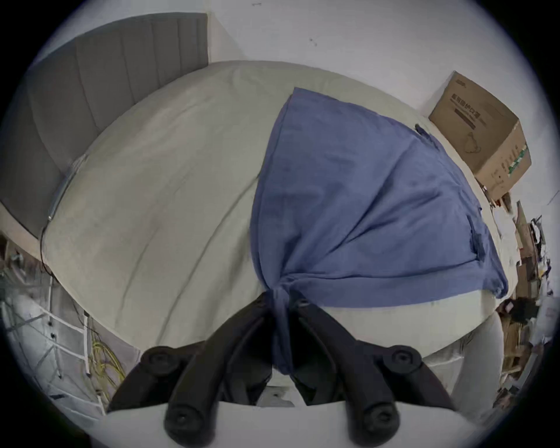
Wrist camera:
**Question:** Compared to point (249, 205), how much farther from the lens is point (369, 152)?
**Answer:** About 6.8cm further away.

**Question:** Point (176, 113) or point (245, 283), farther from camera?
**Answer:** I'd go with point (176, 113).

**Question:** Now find how far point (356, 248) is from point (369, 152).
**Answer:** I get 17.0cm.

**Question:** Is point (316, 191) out past 7cm from the camera?
**Answer:** yep

**Question:** Work out how far point (176, 113) is from point (316, 191).
**Answer:** Straight line: 31.5cm.

